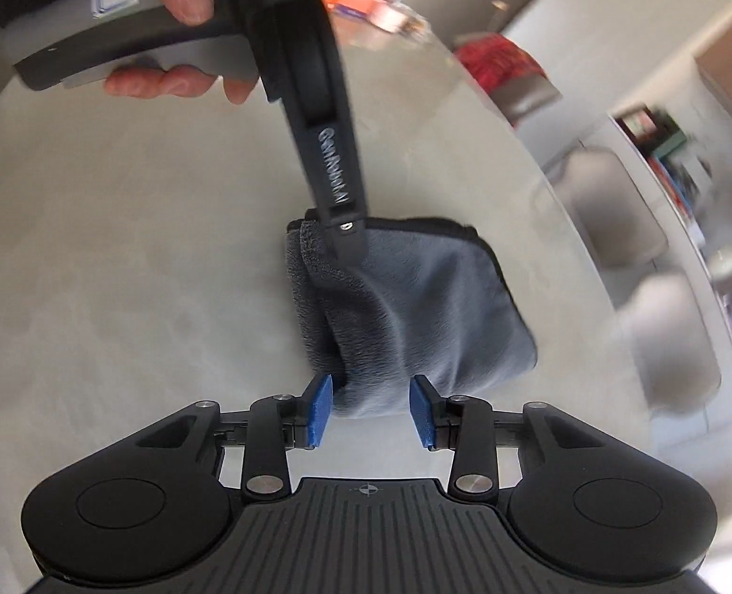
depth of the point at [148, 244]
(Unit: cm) That's 18.3 centimetres.
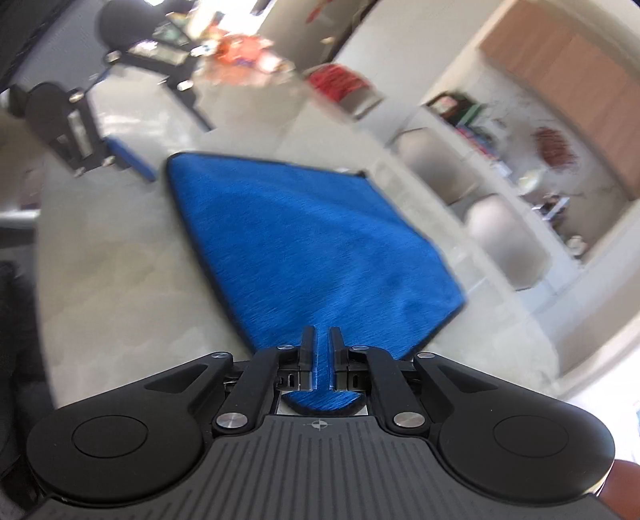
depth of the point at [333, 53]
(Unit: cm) That's 188.1 centimetres.
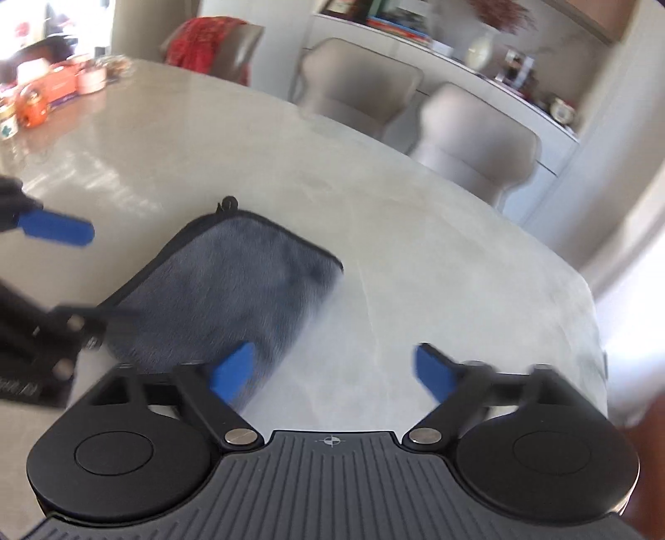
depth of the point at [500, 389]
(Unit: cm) That's 7.4 centimetres.
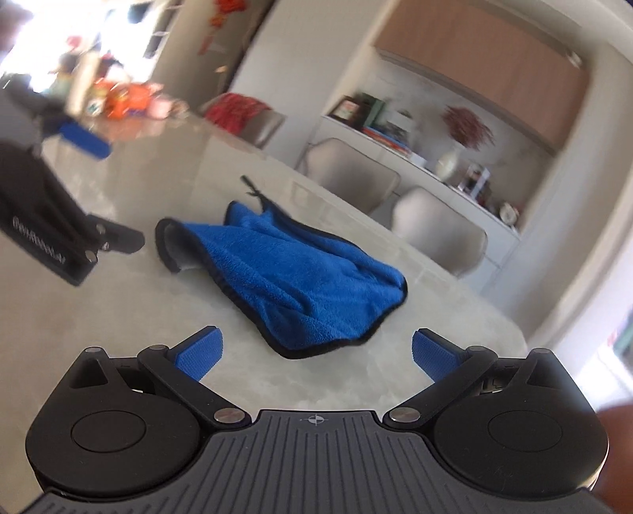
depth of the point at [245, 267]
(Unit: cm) That's 28.4 centimetres.
